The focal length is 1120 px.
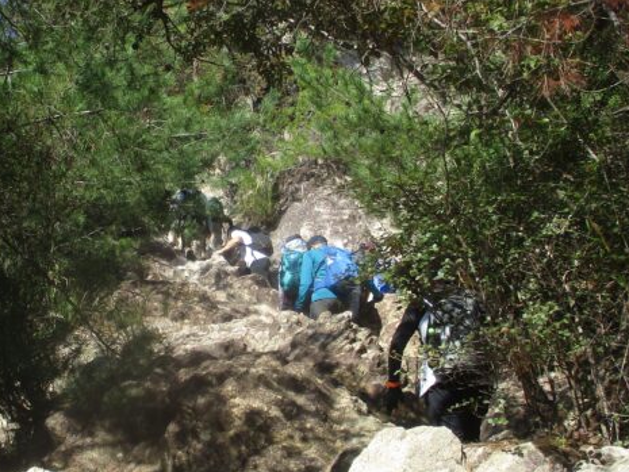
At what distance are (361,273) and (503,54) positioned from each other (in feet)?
5.31

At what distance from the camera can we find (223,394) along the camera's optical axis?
6.90 m

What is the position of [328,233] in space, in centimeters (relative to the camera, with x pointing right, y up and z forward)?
(15, 3, 1320)

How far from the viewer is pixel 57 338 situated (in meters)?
6.50

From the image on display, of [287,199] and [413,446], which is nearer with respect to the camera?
[413,446]

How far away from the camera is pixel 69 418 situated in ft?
22.0

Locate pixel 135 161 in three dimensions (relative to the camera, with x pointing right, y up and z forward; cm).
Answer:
(-100, 42, 623)

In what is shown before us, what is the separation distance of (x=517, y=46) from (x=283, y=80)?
2.62 m

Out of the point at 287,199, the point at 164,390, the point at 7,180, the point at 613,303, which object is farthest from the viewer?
the point at 287,199

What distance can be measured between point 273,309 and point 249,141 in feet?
12.6

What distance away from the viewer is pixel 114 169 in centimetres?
612

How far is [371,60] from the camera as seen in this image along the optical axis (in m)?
5.71

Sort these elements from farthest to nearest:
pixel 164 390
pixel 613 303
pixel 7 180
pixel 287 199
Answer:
pixel 287 199
pixel 164 390
pixel 7 180
pixel 613 303

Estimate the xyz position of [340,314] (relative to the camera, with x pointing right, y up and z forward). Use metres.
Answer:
(0.20, -0.62, 8.79)

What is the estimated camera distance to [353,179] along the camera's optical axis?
593 cm

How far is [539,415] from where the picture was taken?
504cm

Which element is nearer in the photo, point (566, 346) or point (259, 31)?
point (566, 346)

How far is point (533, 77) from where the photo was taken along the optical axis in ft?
15.8

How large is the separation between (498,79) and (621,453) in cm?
165

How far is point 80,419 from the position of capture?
6705mm

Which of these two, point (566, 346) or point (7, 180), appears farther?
point (7, 180)

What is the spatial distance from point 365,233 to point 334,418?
54.5 inches

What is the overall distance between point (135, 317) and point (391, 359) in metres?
1.61
